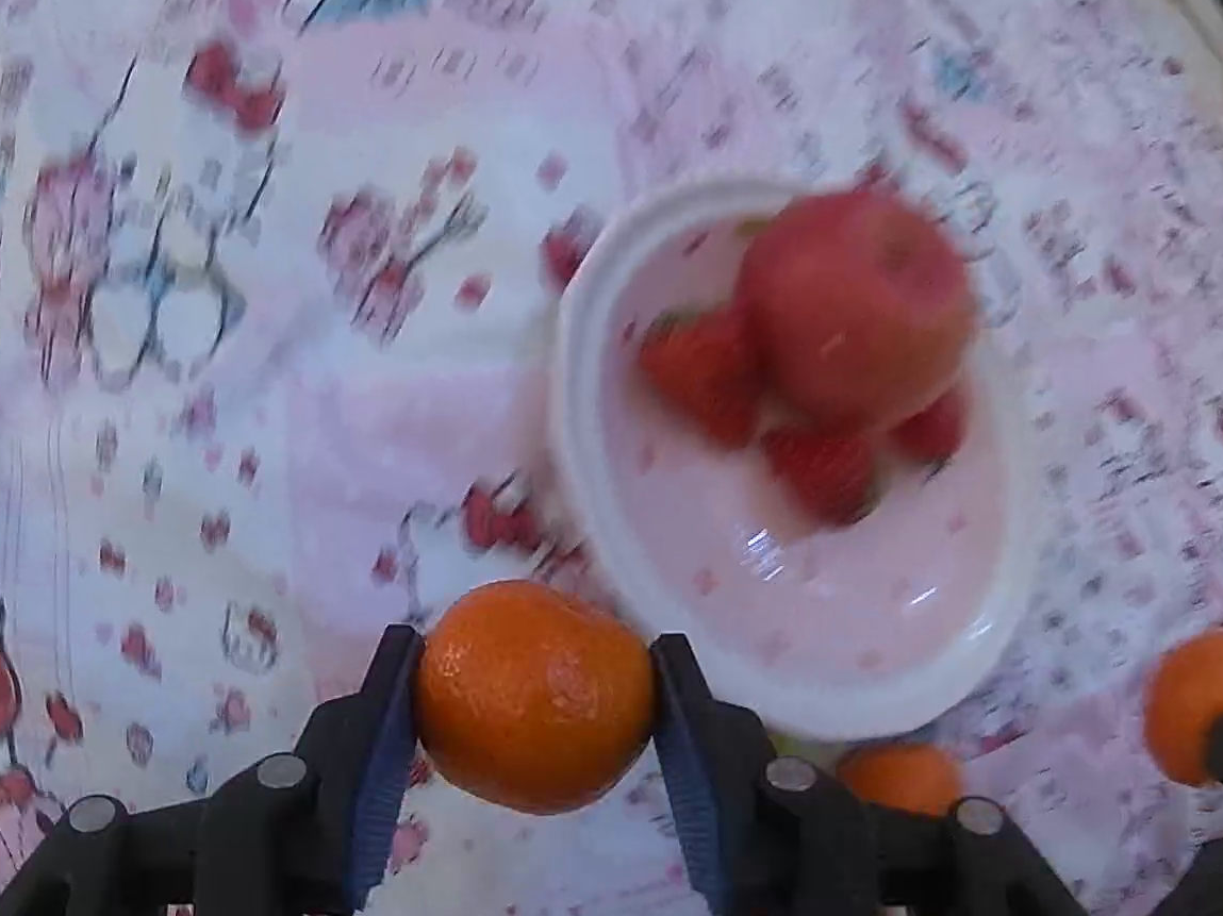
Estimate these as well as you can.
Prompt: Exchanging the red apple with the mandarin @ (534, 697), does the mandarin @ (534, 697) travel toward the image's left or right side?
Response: Right.

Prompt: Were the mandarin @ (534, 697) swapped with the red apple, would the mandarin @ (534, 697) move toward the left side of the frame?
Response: No.

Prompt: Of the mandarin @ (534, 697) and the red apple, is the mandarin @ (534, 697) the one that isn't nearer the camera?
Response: No.

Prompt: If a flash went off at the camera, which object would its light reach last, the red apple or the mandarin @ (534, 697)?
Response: The red apple.

